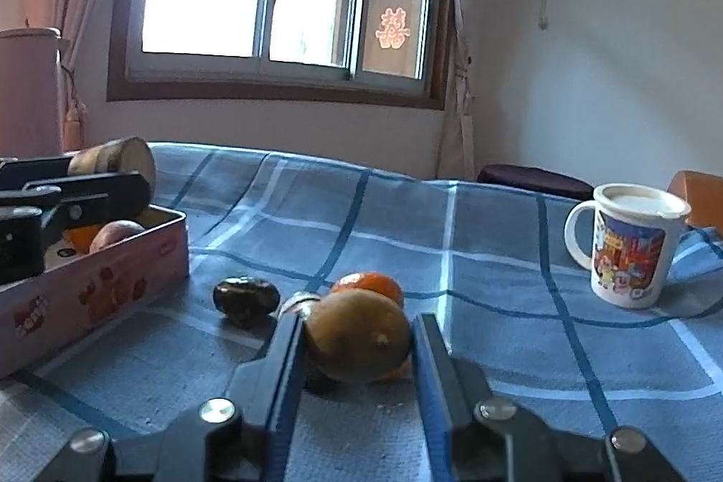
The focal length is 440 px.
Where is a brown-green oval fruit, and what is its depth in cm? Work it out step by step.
Position in the image: (361, 334)
Edge pixels: (310, 342), (409, 329)
Span in pixels = √((409 - 310)² + (342 - 329)²) = 100 px
Real span ≈ 2.6 cm
Depth = focal length × real span / span in pixels = 440 × 2.6 / 100 = 11.4 cm
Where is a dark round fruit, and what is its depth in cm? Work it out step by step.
Position in the image: (245, 299)
Edge pixels: (221, 311), (271, 283)
Span in pixels = √((271 - 221)² + (311 - 283)²) = 57 px
Real span ≈ 3.8 cm
Depth = focal length × real span / span in pixels = 440 × 3.8 / 57 = 29.3 cm
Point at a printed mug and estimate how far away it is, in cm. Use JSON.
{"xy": [640, 224], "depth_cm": 31.3}
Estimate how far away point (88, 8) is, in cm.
93.1
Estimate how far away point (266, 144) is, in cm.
166.9
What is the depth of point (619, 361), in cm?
25.5
